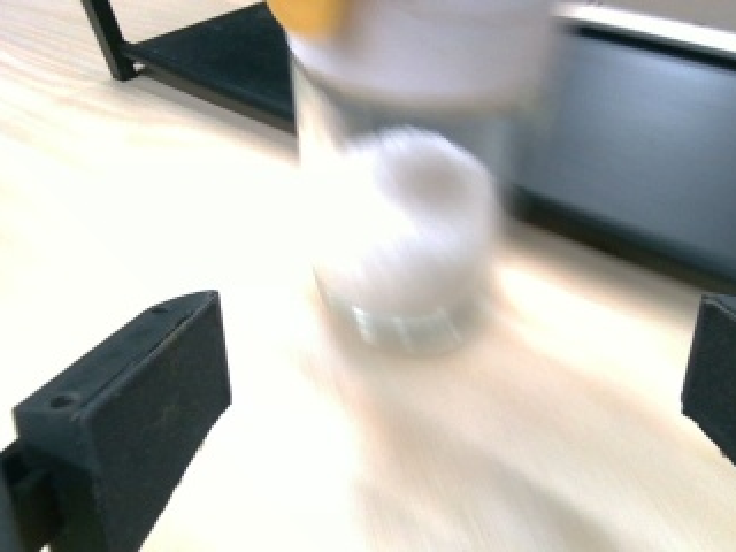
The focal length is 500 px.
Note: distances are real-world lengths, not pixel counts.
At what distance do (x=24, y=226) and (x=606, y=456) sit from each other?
0.719 feet

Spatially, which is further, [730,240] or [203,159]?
[203,159]

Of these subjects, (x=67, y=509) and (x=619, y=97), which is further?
(x=619, y=97)

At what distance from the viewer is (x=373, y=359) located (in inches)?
5.98

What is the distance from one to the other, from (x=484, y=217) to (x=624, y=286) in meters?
0.071

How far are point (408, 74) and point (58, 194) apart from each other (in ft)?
0.592

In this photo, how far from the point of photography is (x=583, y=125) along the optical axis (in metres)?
0.232

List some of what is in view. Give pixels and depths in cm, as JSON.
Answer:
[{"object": "two-tier black shelf", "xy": [668, 139], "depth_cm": 22.1}]

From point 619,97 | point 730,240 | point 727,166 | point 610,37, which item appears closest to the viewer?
point 730,240

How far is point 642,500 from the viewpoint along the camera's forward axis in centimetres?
11.9

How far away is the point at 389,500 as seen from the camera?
0.122 metres

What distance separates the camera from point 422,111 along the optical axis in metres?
0.104

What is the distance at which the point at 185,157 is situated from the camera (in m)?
0.236

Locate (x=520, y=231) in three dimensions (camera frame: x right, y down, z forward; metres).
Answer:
(0.061, -0.018, 0.193)

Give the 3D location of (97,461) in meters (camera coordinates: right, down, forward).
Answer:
(-0.030, 0.021, 0.059)

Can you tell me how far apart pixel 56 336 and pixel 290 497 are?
0.094 metres

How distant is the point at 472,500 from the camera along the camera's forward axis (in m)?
0.121

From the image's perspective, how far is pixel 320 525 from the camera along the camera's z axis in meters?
0.119
